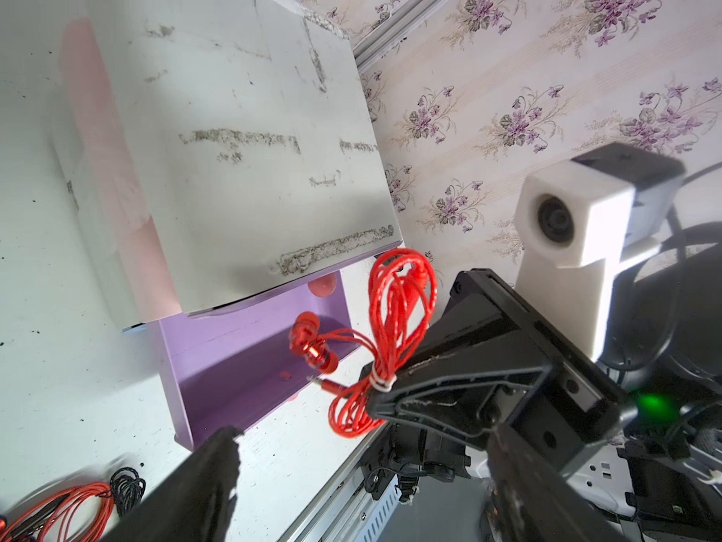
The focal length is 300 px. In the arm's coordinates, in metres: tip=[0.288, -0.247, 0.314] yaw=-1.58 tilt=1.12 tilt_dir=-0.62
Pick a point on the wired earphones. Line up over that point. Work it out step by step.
Wired earphones: pixel (399, 305)
Where the gripper would land: (111, 407)
Offset right in the picture ≈ 0.018 m
Offset up in the picture ≈ 0.042 m
Picture right, in the arm's axes = (cos(yaw), sin(yaw)) = (cos(-1.58), sin(-1.58)) = (-0.009, -1.000)
Picture up, in the arm's axes = (-sin(yaw), cos(yaw)) = (1.000, -0.009)
Move = offset right · picture right + offset up · picture up = 0.018 · (-0.009, -1.000) + 0.042 · (1.000, -0.009) = (0.042, -0.018) m
New position = tip + move = (0.288, -0.247) + (0.042, -0.018) = (0.330, -0.265) m
Distance to move = √(0.042² + (-0.018)²) = 0.046 m
Lined up to begin with (within 0.02 m)? 0.046 ≥ 0.02, so no
